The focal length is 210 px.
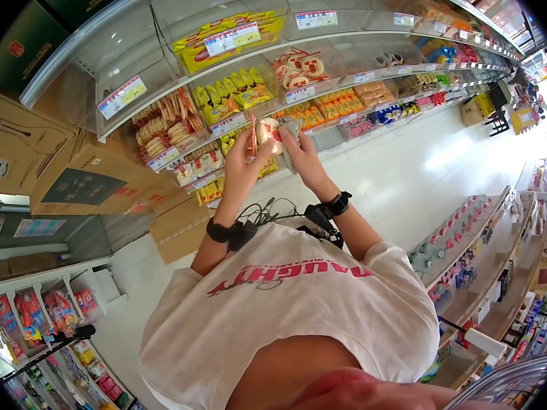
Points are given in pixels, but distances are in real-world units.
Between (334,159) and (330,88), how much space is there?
1.05m

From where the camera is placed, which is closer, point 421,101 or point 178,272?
point 178,272

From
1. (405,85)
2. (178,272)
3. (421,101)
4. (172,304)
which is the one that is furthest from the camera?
(421,101)

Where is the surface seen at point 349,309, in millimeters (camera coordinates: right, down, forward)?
(95, 129, 225)

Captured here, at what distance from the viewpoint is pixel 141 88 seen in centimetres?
29.3

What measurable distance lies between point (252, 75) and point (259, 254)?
588 millimetres

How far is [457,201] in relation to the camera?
1.61 meters

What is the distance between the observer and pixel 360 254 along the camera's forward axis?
44.2 cm

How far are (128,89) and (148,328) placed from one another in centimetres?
40.6

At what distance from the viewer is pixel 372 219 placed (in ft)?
5.98

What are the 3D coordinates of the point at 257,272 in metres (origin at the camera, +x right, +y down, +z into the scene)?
(-0.026, 0.110, 0.330)

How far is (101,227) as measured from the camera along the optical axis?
1.58m

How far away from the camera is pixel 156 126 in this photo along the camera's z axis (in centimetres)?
58.5

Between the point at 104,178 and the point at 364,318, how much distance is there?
77.8 centimetres

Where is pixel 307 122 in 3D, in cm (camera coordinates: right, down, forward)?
(15.7, -38.2, 90.8)

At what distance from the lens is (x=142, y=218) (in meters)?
1.59

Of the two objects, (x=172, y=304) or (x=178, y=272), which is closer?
(x=172, y=304)

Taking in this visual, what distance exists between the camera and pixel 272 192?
1602 millimetres

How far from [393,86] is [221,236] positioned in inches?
46.54

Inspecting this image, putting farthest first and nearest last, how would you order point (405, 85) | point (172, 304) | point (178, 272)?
point (405, 85), point (178, 272), point (172, 304)

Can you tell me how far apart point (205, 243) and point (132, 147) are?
0.45 metres

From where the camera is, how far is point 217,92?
618 mm
